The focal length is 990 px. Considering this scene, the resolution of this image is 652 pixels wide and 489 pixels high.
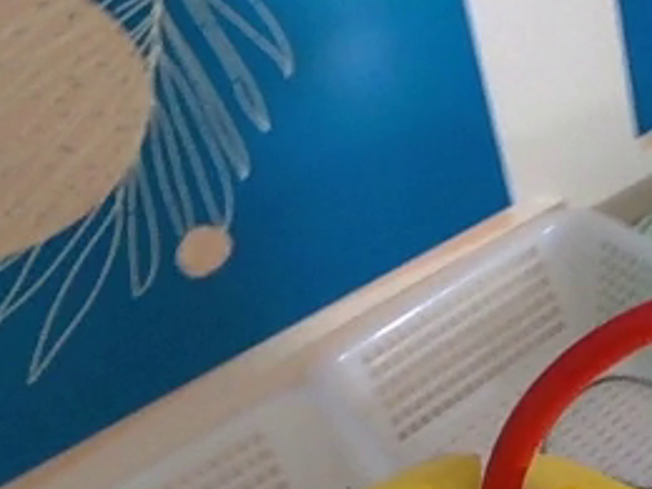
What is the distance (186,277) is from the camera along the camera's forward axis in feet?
2.19

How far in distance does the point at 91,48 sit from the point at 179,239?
0.14m

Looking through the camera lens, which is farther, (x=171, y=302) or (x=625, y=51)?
(x=625, y=51)

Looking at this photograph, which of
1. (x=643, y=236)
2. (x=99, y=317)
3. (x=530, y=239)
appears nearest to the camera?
(x=99, y=317)

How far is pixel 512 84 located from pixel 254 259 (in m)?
0.22

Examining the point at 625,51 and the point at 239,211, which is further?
the point at 625,51

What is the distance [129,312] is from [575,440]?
32.2 centimetres

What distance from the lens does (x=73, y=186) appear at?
611 mm

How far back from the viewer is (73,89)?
1.921 feet

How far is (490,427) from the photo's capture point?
2.442ft

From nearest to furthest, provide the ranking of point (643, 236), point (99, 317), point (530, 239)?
point (99, 317)
point (643, 236)
point (530, 239)

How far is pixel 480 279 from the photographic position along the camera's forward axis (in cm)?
74.8

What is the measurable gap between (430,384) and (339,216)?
15.2 centimetres

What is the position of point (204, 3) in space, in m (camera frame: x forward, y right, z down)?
(0.593, -0.072, -0.143)

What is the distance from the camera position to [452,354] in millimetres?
754

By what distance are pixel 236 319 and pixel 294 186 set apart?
3.98 inches

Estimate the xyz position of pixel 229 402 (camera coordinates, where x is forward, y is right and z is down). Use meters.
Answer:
(0.726, -0.065, 0.109)

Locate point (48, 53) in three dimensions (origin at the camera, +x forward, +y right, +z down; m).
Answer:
(0.571, -0.153, -0.107)

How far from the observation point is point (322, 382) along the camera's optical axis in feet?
2.29

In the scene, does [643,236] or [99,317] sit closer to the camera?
[99,317]

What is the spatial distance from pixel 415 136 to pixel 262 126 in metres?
0.12

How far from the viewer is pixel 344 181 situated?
68.7 cm

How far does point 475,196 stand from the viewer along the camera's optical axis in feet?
2.43
